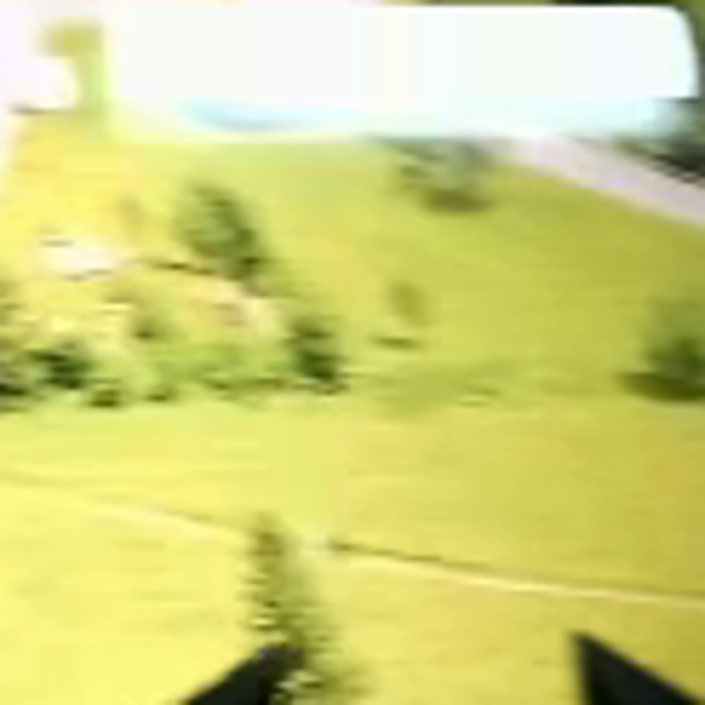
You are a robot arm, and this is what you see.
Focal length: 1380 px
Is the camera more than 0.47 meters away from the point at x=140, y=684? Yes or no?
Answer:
no
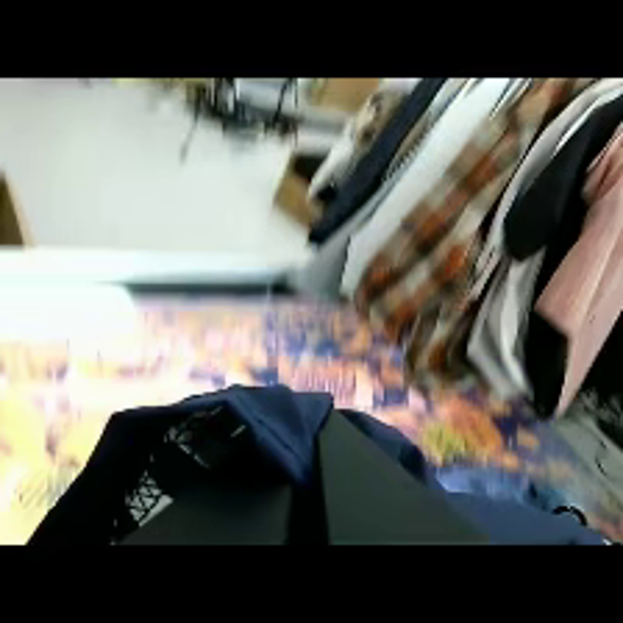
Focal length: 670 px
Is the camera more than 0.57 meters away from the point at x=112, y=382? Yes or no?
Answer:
yes
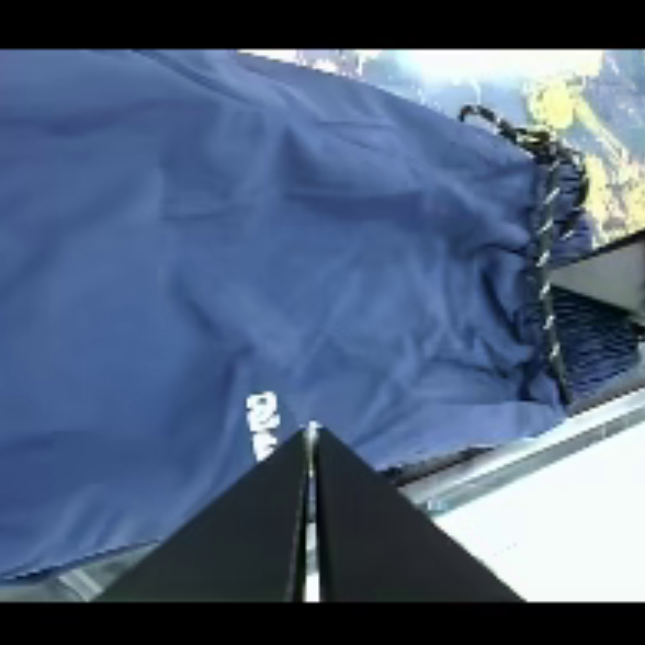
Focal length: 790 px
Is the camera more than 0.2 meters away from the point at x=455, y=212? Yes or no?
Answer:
yes
